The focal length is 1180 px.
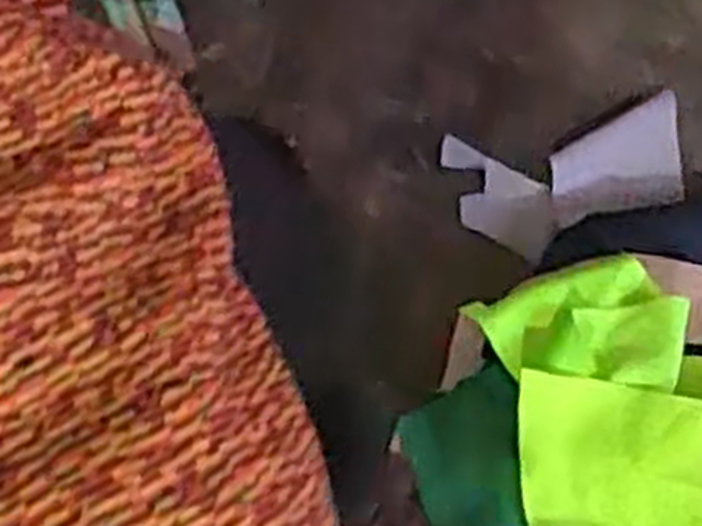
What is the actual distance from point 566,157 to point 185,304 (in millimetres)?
571

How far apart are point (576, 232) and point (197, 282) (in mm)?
522

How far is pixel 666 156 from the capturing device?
0.801 meters

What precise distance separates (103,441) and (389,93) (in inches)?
24.48

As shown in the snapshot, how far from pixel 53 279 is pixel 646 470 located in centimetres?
46.6

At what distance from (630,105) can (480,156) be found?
11.6 cm

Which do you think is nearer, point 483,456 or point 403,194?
point 483,456

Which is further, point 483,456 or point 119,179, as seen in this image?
point 483,456

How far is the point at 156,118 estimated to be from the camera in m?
0.281

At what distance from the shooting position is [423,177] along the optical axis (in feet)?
2.691

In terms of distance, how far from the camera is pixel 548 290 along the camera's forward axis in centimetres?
71.0

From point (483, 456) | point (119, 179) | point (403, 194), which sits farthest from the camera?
point (403, 194)

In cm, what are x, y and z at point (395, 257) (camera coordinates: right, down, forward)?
(3.2, -0.4, 81.7)

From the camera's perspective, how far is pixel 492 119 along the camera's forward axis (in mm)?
816

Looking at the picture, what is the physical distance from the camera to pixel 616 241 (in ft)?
2.482

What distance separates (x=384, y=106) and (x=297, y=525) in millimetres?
602

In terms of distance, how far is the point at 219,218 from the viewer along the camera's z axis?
0.290m

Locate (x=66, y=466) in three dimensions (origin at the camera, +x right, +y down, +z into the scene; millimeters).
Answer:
(-55, 40, 249)

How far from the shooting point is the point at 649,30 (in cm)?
82.7

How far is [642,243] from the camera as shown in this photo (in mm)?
758

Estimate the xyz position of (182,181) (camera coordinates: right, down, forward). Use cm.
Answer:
(-3.9, -2.0, 29.3)

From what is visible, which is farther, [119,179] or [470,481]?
[470,481]

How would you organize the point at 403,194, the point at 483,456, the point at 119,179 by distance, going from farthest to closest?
the point at 403,194, the point at 483,456, the point at 119,179
